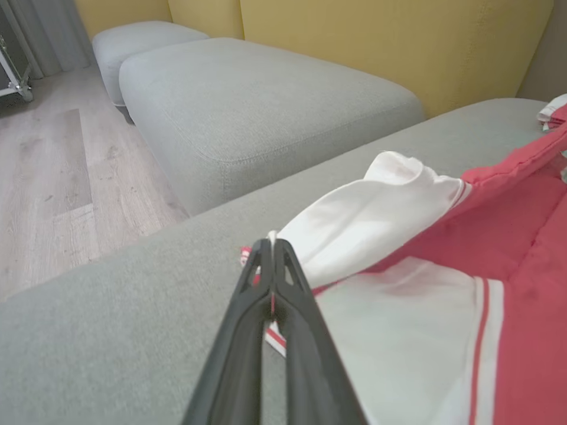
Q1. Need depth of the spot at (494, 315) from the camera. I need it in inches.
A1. 7.7 in.

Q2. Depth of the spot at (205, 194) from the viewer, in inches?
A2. 20.6 in.

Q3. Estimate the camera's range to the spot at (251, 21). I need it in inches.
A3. 50.1 in.

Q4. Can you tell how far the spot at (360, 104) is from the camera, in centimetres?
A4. 61.1 cm.

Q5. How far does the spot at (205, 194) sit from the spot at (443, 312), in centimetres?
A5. 42.4 cm.

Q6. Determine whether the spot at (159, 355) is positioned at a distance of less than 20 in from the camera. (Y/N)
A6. Y.

